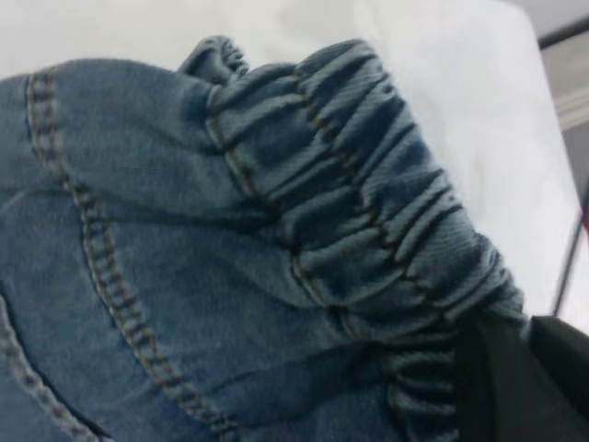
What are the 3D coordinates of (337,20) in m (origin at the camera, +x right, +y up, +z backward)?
(0.032, 0.179, -0.491)

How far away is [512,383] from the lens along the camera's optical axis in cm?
9.6

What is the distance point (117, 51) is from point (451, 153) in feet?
1.064

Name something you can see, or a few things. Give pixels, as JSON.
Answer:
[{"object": "gathered elastic waistband", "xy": [368, 212]}]

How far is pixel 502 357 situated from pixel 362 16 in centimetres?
46.2

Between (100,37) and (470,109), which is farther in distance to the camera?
(470,109)

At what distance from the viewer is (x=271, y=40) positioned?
1.435 ft

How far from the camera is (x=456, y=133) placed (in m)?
0.557

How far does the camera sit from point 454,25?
1.969ft

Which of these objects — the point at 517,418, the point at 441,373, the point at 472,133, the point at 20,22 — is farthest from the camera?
the point at 472,133

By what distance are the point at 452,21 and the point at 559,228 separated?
261mm

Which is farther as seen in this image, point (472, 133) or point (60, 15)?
point (472, 133)

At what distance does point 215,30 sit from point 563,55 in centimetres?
56.3

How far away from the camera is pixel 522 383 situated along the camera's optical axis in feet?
0.315

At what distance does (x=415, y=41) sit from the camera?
55.2 centimetres

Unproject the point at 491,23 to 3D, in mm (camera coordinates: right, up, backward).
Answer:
(218, 234, -650)

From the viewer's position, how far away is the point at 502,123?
615mm

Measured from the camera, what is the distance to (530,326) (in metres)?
0.116
